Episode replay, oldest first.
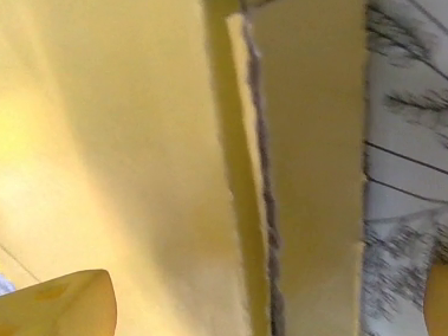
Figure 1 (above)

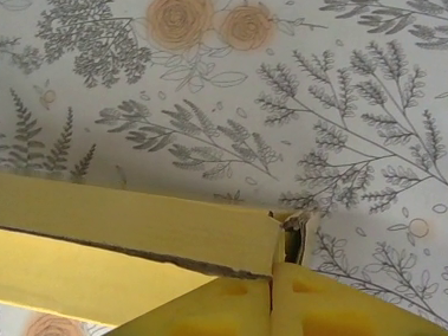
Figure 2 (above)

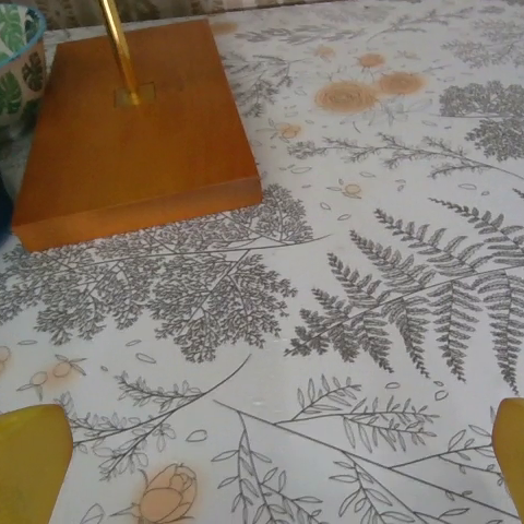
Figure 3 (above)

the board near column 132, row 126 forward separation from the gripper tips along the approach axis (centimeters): 19
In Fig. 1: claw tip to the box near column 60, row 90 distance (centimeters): 7
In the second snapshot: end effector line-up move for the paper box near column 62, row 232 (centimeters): left by 5 and up by 1
